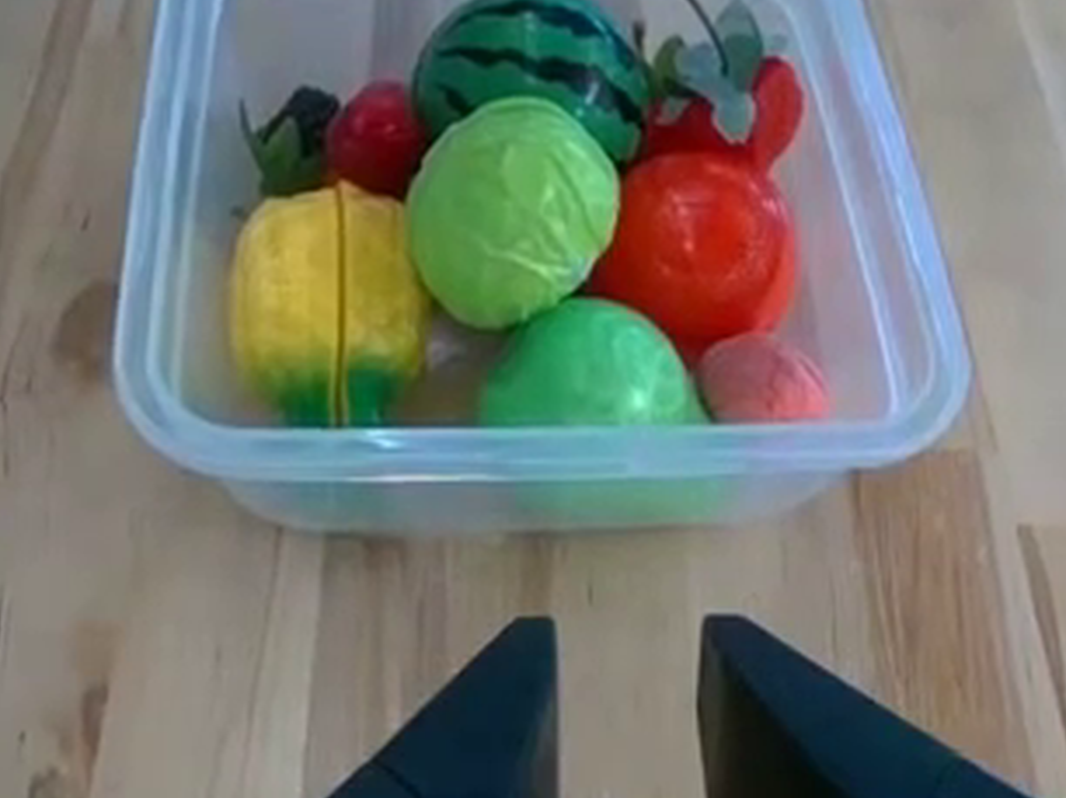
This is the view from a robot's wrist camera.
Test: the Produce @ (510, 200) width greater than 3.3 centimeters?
yes

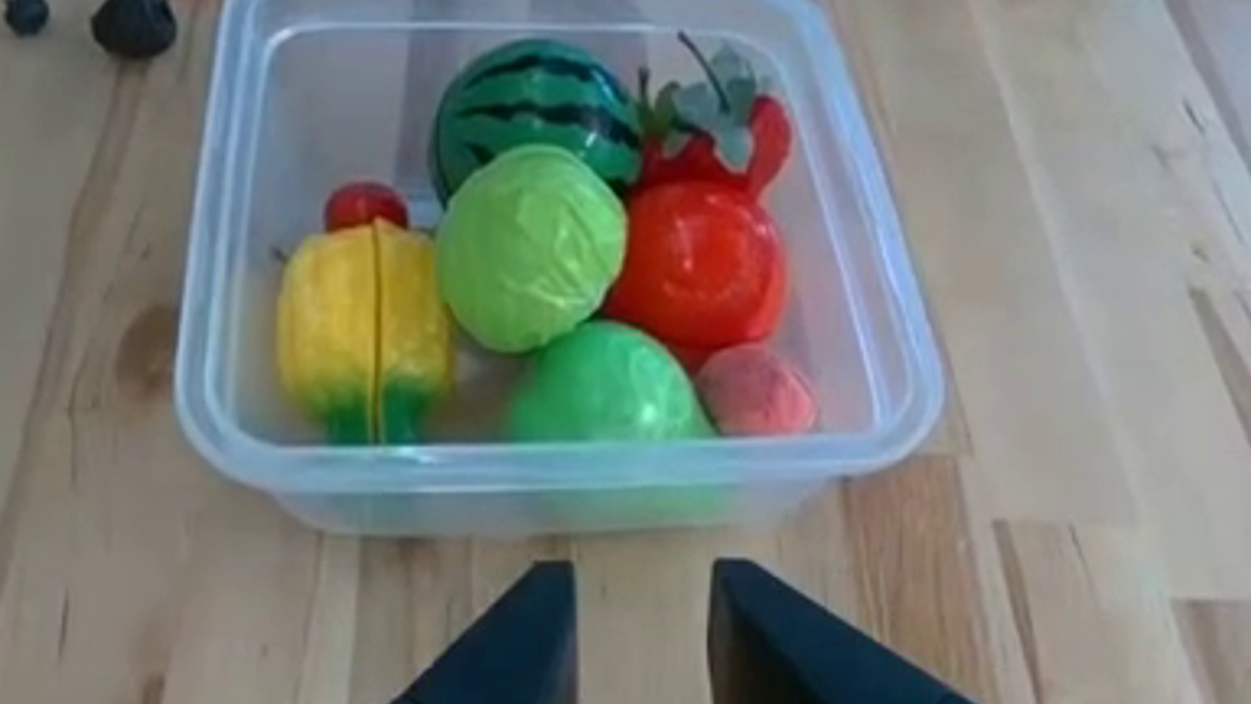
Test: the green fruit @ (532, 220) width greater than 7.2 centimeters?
no

